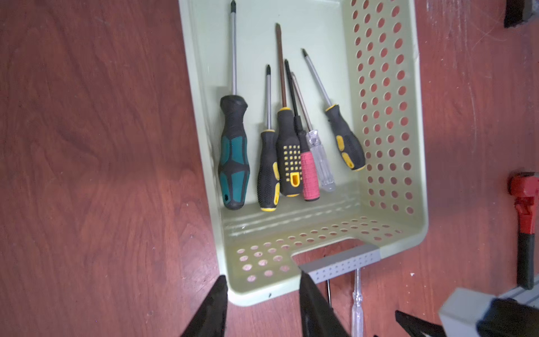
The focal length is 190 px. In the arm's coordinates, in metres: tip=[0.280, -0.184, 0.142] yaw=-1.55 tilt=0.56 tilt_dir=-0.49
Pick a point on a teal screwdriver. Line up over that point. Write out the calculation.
Teal screwdriver: at (233, 170)
Where the gripper would land: (234, 220)
Offset right in the picture ≈ -0.005 m
Offset up in the picture ≈ 0.053 m
Picture right, in the arm's axes = (cos(yaw), sin(yaw)) = (cos(-1.55), sin(-1.55)) = (0.021, -1.000)
Picture up, in the arm's axes = (-sin(yaw), cos(yaw)) = (1.000, 0.021)
Move = offset right × picture right + offset up × picture up = -0.005 × (0.021, -1.000) + 0.053 × (1.000, 0.021) = (0.053, 0.006) m
Goal = tip + move = (0.280, -0.184) + (0.053, 0.006) = (0.333, -0.178) m
Distance to move = √(0.053² + 0.006²) = 0.053 m
Lined up before the move (within 0.02 m)? 0.053 ≥ 0.02, so no
